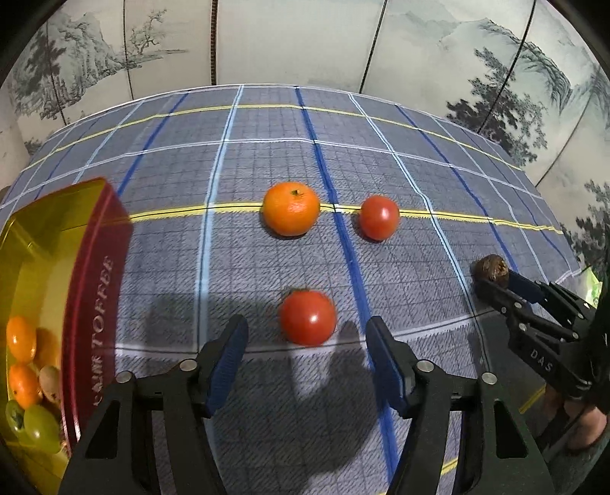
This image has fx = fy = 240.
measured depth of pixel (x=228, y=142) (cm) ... 22
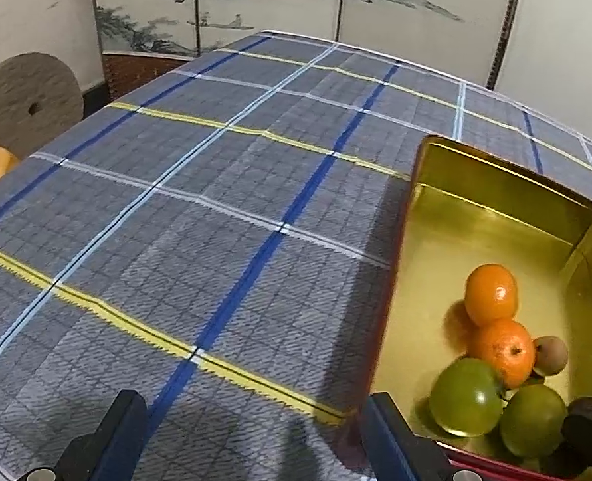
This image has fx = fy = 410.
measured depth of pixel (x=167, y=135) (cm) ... 35
